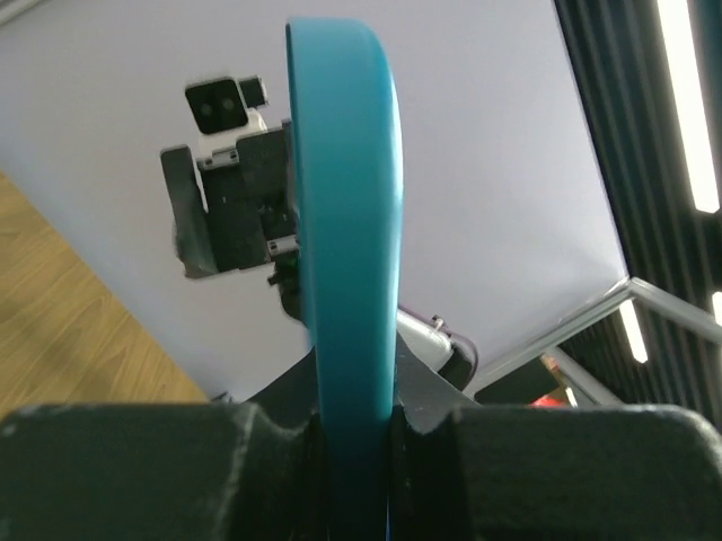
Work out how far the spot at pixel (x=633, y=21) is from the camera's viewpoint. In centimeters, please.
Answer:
196.5 centimeters
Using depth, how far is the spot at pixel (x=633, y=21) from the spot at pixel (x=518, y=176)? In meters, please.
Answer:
1.672 meters
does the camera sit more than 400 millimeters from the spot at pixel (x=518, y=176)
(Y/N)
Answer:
Y
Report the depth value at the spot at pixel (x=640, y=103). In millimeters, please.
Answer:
2165 millimeters
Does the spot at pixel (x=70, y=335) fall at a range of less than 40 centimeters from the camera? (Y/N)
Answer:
N
